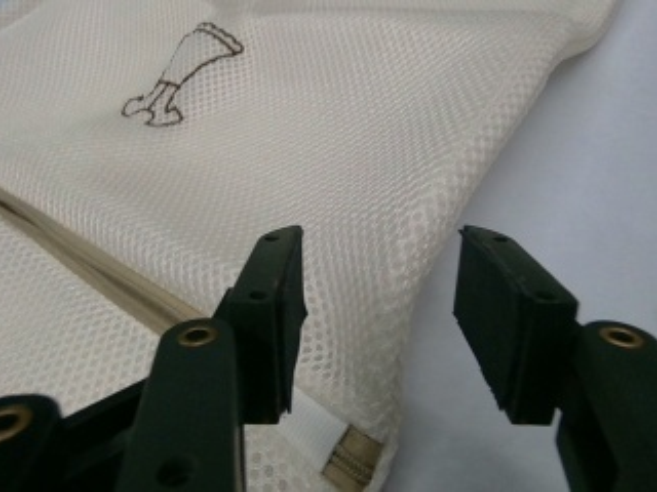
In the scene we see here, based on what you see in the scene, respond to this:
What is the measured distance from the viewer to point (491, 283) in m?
0.084

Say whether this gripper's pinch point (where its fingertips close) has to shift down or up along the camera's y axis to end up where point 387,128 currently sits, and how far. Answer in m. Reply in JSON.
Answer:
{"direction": "up", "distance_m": 0.057}

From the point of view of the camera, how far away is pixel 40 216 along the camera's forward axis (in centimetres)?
19.6

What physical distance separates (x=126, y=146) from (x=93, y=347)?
0.112 metres

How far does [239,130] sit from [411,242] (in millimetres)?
129

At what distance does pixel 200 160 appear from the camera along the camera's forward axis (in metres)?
0.210

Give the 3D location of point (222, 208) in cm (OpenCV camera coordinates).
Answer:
(-4.4, -1.6, 18.9)

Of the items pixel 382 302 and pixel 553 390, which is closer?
pixel 553 390

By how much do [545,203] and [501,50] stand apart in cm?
6.8

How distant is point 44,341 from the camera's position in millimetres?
159

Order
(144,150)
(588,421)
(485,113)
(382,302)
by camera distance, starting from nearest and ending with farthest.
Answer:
(588,421), (382,302), (485,113), (144,150)

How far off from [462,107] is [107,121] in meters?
0.181

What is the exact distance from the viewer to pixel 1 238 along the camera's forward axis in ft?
0.637

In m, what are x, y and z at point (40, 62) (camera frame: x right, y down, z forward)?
(-0.174, -0.111, 0.273)

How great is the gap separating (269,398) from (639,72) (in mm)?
228

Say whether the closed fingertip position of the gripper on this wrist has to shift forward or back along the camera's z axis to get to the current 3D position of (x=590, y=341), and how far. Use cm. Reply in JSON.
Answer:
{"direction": "back", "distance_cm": 4.5}

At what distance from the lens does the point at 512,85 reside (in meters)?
0.169

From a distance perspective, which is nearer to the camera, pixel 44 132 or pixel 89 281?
pixel 89 281

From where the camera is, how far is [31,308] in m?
0.171

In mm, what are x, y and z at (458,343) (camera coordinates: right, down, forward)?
(43, 32, 145)

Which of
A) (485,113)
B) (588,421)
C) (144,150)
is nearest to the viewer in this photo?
(588,421)

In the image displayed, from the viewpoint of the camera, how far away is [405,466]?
12.4cm

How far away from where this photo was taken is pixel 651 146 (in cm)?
17.8

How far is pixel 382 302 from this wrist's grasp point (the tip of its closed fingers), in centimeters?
1.1

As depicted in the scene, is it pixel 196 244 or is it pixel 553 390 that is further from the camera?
pixel 196 244

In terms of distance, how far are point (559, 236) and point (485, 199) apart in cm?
3.1

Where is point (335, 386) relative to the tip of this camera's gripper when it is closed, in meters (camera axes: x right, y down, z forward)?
(-0.010, 0.032, 0.008)
